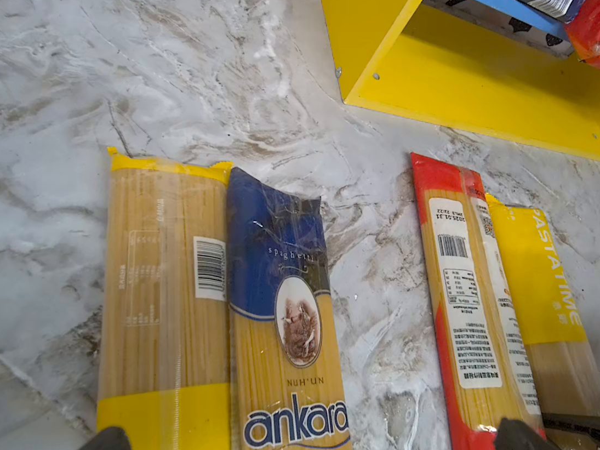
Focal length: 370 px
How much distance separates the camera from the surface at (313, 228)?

Its depth is about 28.2 centimetres.

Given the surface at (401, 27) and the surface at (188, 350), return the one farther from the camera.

I think the surface at (401, 27).

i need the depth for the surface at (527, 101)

Depth: 53.5 centimetres.

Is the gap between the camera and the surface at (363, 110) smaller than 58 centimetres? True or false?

True

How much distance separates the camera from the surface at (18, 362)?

About 20.4 centimetres from the camera.

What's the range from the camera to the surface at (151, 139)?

29.0 centimetres.

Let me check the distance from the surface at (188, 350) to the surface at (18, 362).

Around 8.9 centimetres.

